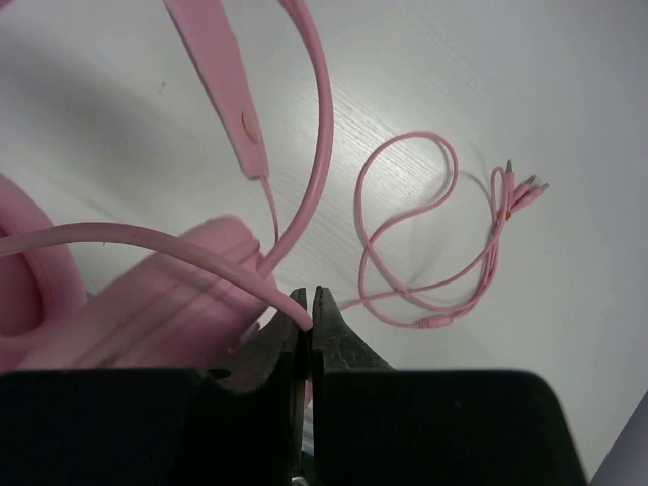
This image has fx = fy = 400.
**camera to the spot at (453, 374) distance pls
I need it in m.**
Close to 0.033 m.

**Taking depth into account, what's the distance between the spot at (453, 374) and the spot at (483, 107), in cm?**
Around 43.7 cm.

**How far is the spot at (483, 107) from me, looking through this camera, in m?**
It's 0.412 m away.

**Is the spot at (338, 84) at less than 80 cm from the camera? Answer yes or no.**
yes

